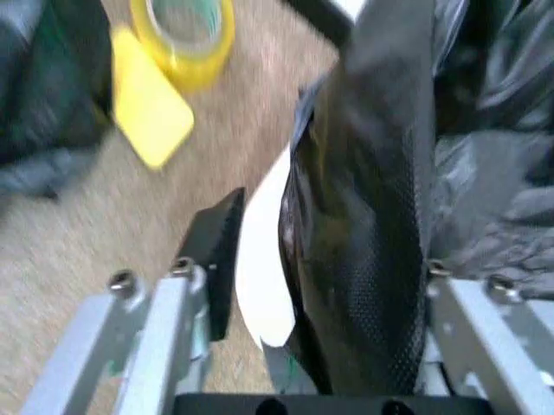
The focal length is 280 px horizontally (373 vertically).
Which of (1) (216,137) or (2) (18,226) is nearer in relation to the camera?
(2) (18,226)

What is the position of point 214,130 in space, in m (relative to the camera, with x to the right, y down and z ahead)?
(-0.082, -0.079, 0.375)

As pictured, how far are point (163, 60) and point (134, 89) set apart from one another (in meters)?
0.04

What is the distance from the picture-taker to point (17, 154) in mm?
229

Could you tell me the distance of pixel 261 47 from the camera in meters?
0.42

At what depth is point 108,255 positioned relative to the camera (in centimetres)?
30.8

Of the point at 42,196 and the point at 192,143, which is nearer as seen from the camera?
the point at 42,196

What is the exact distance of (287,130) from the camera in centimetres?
42.1

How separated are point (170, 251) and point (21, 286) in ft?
0.46

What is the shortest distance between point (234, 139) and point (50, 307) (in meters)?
0.25

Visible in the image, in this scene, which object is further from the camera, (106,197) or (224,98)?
(224,98)

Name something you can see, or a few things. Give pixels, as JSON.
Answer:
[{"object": "garbage bag", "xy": [363, 217]}, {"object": "trash bin", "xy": [264, 277]}]

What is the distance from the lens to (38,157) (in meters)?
0.24

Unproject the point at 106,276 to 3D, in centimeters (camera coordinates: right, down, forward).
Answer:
(-18.5, 5.4, 30.4)

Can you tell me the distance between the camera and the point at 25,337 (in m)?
0.27

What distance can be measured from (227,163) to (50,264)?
209mm

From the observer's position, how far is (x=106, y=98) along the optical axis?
0.925 ft

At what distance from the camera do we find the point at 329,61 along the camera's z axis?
466 millimetres
